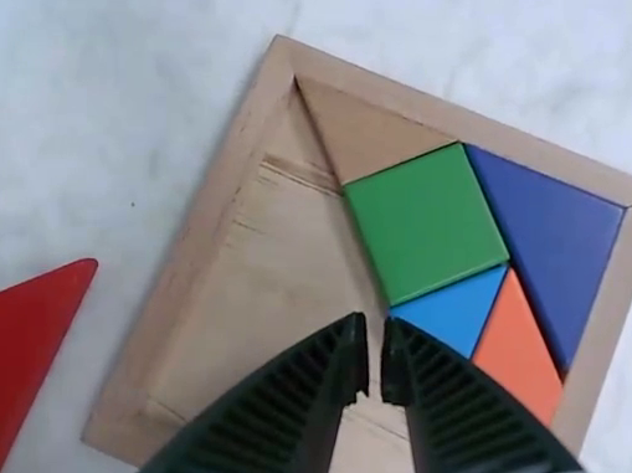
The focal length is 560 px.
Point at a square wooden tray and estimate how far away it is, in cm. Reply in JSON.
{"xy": [219, 216], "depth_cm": 15.0}
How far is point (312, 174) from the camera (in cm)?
15.4
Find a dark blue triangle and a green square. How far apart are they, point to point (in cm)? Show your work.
Dark blue triangle: at (553, 247), depth ~ 14.5 cm
Green square: at (426, 221), depth ~ 14.6 cm
Offset in the image plane ~ 3.4 cm
Depth offset = 14.6 - 14.5 = 0.1 cm
Total distance = sqrt(offset in the image plane**2 + depth offset**2) = sqrt(3.4**2 + 0.1**2) = 3.4 cm
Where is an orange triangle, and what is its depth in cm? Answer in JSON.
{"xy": [522, 353], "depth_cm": 14.1}
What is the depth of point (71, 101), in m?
0.16
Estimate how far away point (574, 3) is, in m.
0.17
